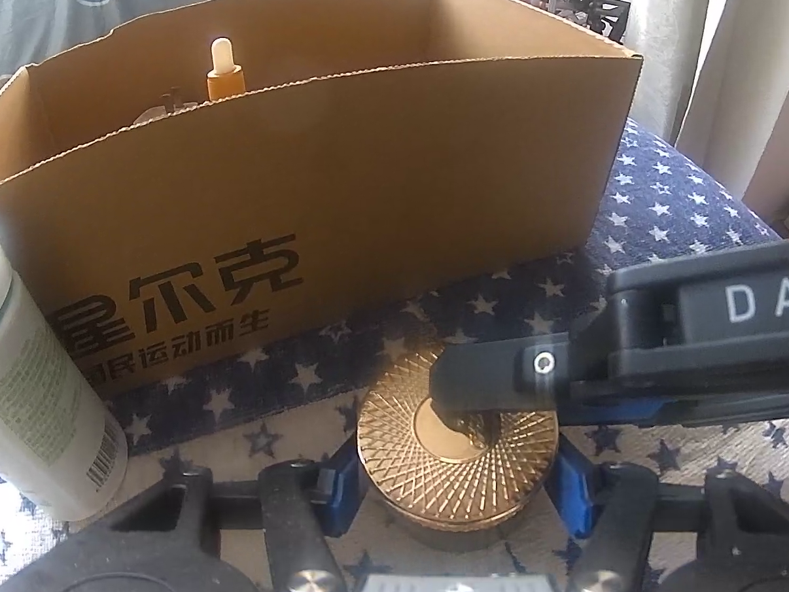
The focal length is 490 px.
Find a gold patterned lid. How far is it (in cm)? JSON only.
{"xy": [457, 455], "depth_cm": 12.2}
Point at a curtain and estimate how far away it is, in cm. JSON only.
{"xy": [747, 10], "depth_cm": 73.9}
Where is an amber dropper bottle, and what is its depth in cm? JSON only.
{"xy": [220, 77], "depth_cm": 22.1}
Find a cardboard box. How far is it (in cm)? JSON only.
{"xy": [322, 156], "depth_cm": 15.6}
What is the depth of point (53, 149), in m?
0.243
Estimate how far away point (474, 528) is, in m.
0.114
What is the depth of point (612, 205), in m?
0.309
